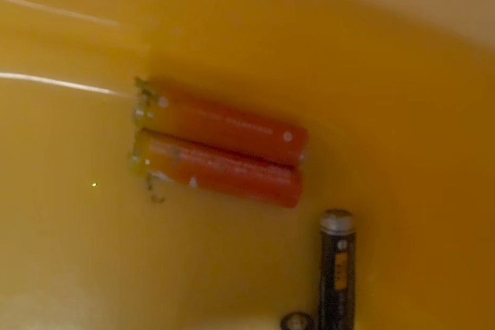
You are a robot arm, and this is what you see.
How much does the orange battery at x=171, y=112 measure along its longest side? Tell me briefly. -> End to end, the orange battery at x=171, y=112 spans about 0.042 m.
